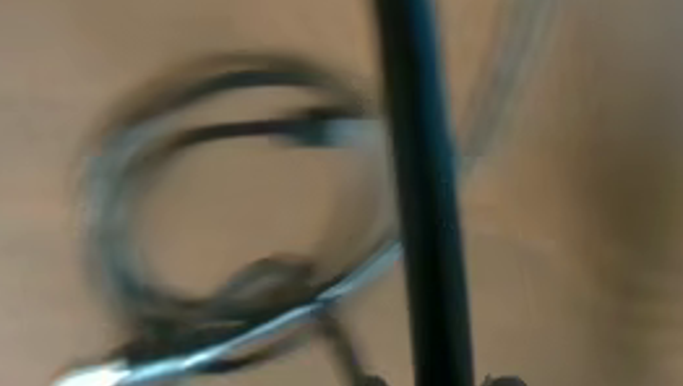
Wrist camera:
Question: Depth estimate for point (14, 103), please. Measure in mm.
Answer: Roughly 311 mm

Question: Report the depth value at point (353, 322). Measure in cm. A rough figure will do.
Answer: Roughly 44 cm

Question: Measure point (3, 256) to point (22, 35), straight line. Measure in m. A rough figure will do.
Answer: Roughly 0.08 m

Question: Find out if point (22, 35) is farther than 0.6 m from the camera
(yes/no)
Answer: No

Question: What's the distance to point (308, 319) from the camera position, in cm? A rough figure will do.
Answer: Roughly 42 cm

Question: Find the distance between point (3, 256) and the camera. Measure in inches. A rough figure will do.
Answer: Roughly 13 in

